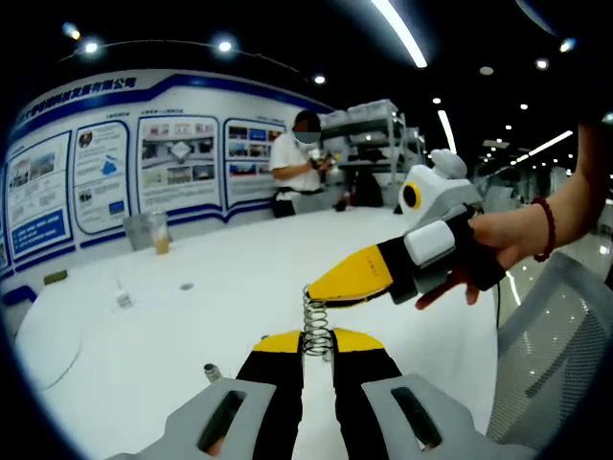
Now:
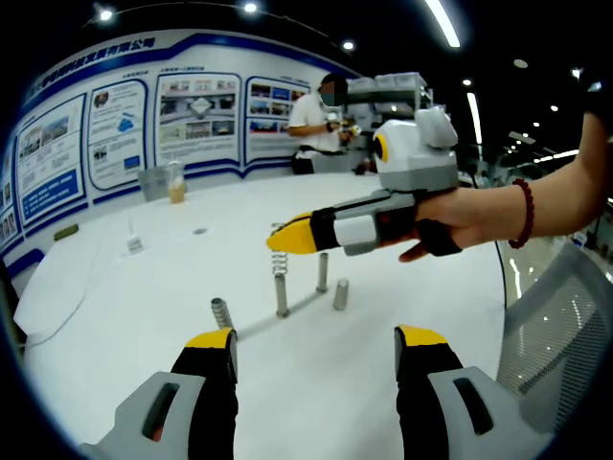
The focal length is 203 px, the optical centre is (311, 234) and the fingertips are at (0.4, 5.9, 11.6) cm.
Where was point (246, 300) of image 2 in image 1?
[237, 360]
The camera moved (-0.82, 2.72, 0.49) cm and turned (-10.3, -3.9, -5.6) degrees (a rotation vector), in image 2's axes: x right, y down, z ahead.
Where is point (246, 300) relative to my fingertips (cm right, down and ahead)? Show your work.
Match in image 1: (237, 360)
Lens distortion: too large to triangulate
Estimated depth ≈ 25.0 cm
Right of the camera ≈ -8.6 cm
Down from the camera ≈ 8.7 cm
From the fingertips = (right, down, depth) - fingertips = (-8.6, 8.7, 25.0) - (0.4, 5.9, 11.6) = (-9.0, 2.8, 13.4) cm
If I closed now, would that point be between the fingertips? no
